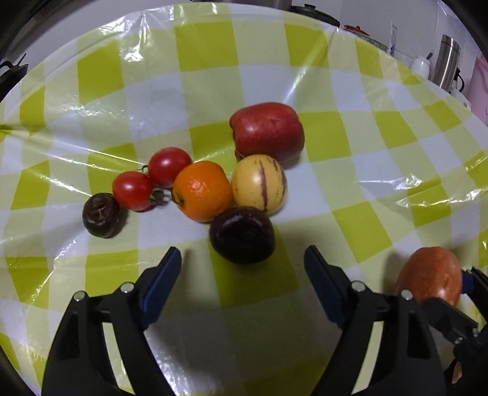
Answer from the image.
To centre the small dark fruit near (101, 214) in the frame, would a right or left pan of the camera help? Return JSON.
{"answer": "left"}
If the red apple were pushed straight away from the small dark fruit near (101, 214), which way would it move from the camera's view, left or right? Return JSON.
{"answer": "right"}
